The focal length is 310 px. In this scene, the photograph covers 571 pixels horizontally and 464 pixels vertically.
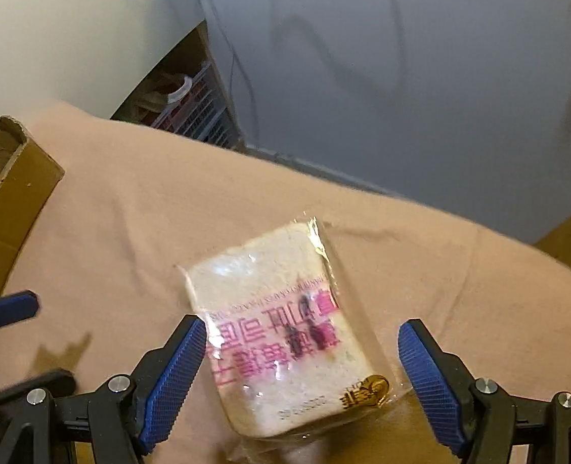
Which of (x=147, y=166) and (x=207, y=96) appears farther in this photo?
(x=207, y=96)

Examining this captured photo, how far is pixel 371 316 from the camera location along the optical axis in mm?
160

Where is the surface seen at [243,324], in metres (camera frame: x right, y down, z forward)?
(-0.020, 0.043, 0.139)

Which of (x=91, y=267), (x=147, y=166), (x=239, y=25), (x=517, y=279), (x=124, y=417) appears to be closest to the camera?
(x=124, y=417)

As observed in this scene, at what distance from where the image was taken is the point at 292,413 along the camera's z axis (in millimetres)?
120

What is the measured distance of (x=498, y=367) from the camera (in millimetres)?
133

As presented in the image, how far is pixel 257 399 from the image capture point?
4.91 inches

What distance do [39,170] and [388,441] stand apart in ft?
1.189

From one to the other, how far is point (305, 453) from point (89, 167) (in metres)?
0.295

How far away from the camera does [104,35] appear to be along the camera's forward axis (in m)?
0.383

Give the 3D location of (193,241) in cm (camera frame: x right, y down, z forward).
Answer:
(-6.1, 0.6, 20.2)

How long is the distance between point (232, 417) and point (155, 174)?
186 mm

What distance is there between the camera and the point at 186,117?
0.708 meters

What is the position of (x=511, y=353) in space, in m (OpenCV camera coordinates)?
(0.129, 0.069, 0.134)

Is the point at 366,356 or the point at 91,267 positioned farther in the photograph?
the point at 91,267

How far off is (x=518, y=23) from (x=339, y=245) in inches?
17.71

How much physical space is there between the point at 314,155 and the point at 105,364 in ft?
2.652

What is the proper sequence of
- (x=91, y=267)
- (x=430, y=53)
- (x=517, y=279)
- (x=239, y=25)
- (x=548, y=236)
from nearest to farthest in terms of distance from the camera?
(x=517, y=279) < (x=91, y=267) < (x=430, y=53) < (x=239, y=25) < (x=548, y=236)

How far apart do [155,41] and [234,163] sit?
473 millimetres

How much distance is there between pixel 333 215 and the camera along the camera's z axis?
0.192 meters

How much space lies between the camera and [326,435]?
0.460 ft

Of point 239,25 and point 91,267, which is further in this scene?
point 239,25

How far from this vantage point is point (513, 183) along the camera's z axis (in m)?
0.570
